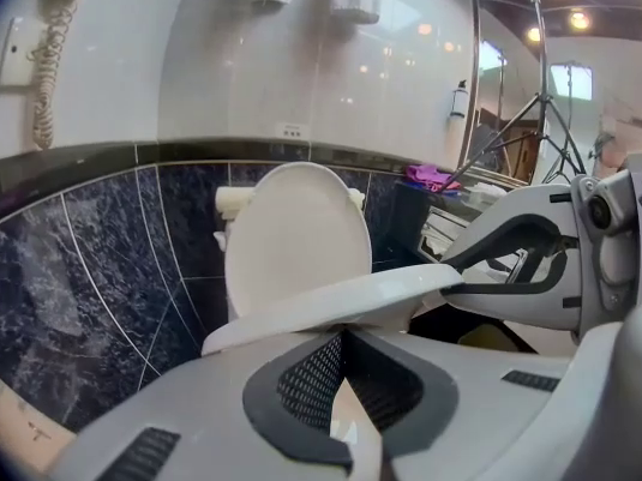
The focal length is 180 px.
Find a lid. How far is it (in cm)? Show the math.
Position in the image: (299, 238)
Edge pixels: (226, 252), (358, 208)
Size in the image = √((358 - 226)² + (252 - 208)²) = 139 px
True size ≈ 31.0 cm
Depth = focal length × true size / size in the image = 180 × 31.0 / 139 = 40.1 cm
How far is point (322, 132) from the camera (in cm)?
51.5
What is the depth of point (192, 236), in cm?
49.8
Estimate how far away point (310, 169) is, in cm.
37.8
